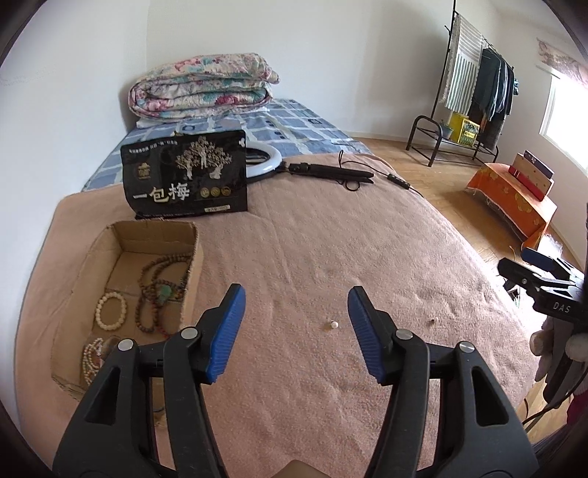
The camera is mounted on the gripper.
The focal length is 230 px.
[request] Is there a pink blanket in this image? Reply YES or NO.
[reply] YES.
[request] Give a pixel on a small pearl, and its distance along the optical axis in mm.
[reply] (333, 324), 264 millimeters
